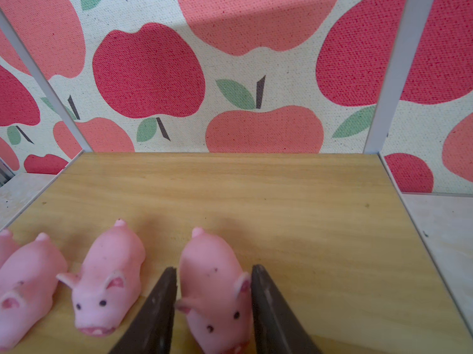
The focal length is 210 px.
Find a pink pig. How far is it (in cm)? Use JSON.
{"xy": [215, 302], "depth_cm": 8.3}
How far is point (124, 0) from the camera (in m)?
0.274
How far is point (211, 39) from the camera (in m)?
0.279
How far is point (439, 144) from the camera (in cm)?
29.2
